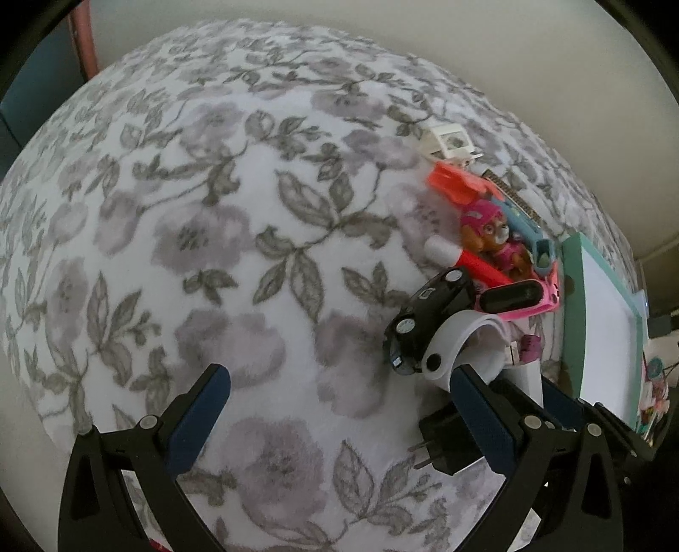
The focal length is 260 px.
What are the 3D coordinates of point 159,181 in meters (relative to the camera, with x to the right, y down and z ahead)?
(-0.141, -0.087, 0.158)

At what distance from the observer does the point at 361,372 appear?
147 mm

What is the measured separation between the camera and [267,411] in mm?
131

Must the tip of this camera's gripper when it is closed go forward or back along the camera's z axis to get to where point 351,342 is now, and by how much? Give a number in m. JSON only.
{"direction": "forward", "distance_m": 0.021}

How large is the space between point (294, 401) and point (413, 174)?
0.641ft

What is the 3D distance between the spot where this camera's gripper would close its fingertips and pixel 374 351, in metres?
0.03

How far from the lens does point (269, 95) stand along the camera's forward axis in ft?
0.66

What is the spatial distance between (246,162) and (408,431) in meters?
0.22

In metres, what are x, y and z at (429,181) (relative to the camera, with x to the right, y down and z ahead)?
(0.075, -0.091, 0.193)

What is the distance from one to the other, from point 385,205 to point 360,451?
167 mm

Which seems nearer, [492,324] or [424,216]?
[492,324]

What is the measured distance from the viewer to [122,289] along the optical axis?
13.2 centimetres

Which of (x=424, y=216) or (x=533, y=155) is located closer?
(x=424, y=216)

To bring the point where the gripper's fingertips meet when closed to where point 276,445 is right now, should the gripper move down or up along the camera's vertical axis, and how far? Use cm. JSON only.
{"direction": "down", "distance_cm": 5.1}

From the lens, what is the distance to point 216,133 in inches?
7.07

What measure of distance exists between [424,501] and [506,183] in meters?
0.31

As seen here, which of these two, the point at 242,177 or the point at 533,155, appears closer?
the point at 242,177

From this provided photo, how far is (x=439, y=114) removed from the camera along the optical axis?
24.3cm

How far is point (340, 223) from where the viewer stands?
0.567 ft

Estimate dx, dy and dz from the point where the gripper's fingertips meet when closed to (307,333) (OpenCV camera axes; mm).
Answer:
(-17, -11, 18)

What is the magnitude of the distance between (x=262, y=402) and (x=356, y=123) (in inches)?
9.41

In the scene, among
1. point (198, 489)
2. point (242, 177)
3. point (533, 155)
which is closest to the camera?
point (198, 489)

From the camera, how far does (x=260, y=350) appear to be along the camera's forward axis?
0.461ft

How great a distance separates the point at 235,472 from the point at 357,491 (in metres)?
0.07

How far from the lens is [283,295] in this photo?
5.98 inches

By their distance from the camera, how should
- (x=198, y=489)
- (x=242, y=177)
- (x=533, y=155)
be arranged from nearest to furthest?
1. (x=198, y=489)
2. (x=242, y=177)
3. (x=533, y=155)

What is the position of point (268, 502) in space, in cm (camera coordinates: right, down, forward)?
(-4.1, 12.4, 11.3)
